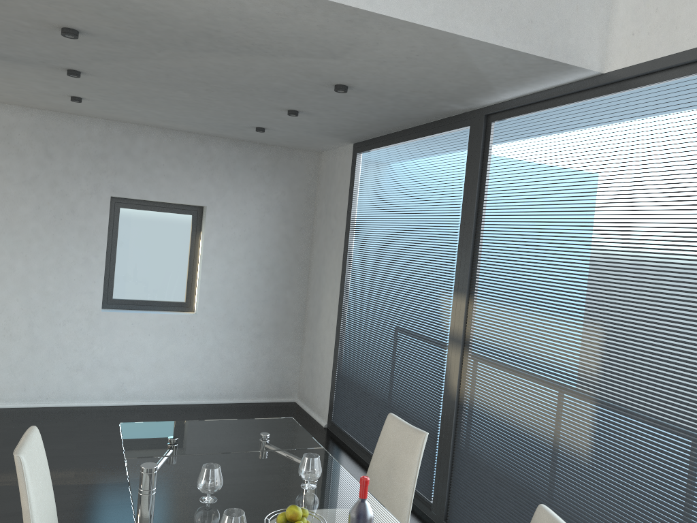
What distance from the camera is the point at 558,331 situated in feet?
10.0

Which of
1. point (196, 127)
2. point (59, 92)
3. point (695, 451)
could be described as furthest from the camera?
point (196, 127)

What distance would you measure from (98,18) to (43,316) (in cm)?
358

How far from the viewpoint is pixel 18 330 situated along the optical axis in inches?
215

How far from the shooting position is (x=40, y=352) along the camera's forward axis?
18.2ft

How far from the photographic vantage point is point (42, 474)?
7.16 feet

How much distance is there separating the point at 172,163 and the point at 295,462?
12.9ft

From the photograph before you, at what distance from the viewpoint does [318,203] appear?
6.40m

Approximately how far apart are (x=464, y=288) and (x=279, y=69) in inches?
68.6

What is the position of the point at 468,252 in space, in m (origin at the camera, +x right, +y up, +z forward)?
(0.76, 0.06, 3.84)

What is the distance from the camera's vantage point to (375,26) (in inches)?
101

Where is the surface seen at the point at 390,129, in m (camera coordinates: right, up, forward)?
(0.33, 1.05, 4.80)

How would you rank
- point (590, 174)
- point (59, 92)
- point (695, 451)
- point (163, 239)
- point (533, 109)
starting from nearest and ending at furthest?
1. point (695, 451)
2. point (590, 174)
3. point (533, 109)
4. point (59, 92)
5. point (163, 239)

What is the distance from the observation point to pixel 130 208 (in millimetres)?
5956

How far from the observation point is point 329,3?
7.80 feet

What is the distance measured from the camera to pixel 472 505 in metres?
3.60

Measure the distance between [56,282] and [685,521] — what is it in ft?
17.0

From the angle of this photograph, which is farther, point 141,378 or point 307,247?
point 307,247

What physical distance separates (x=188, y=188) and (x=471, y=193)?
319 cm

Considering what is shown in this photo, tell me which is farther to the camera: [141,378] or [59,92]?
[141,378]

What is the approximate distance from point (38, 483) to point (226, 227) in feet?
13.7

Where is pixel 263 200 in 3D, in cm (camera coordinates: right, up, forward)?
(-88, 63, 628)

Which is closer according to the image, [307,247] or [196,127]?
[196,127]
